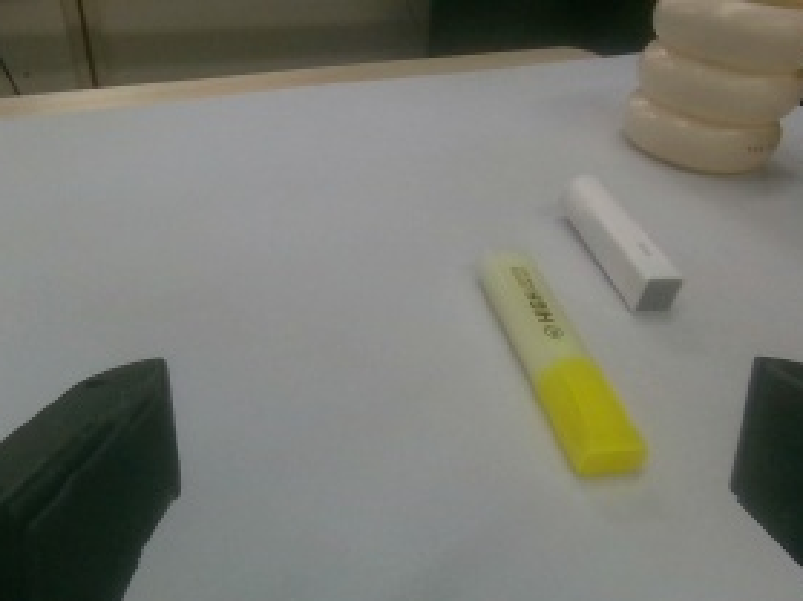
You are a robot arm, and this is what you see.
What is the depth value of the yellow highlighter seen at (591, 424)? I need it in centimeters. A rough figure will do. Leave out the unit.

20

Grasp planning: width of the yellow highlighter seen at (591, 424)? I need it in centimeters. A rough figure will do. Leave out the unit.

2

